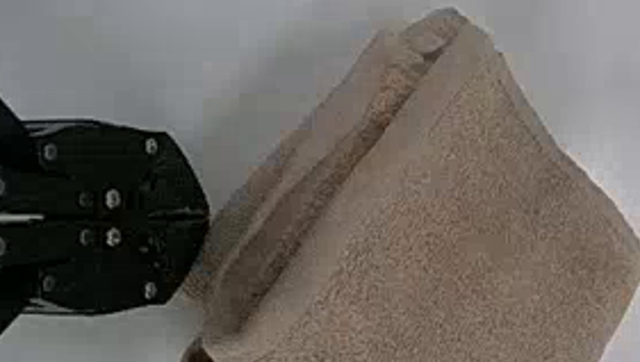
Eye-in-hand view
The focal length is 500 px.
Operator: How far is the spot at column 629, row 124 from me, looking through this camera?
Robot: 31.0 centimetres
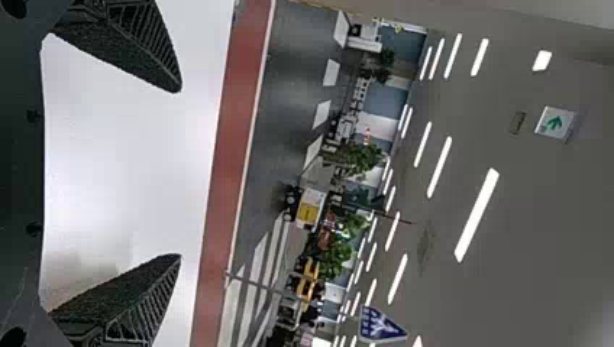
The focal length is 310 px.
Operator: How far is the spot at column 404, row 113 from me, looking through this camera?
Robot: 1352.5 centimetres
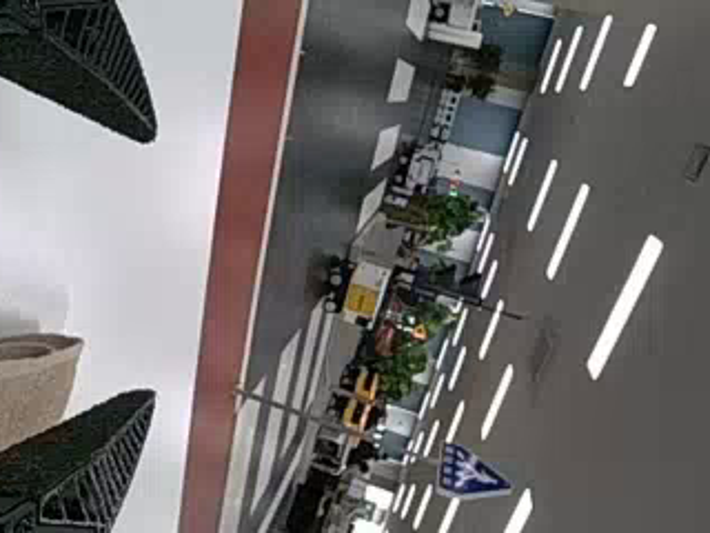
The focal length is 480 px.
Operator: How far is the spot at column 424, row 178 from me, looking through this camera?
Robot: 928.8 centimetres
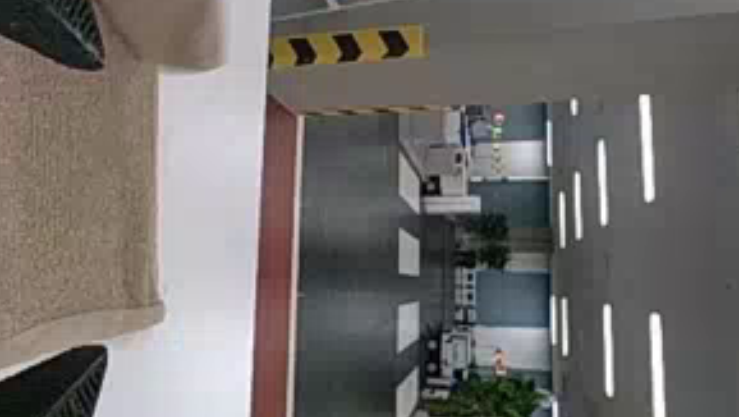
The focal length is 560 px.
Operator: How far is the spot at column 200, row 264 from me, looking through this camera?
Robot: 46.1 centimetres
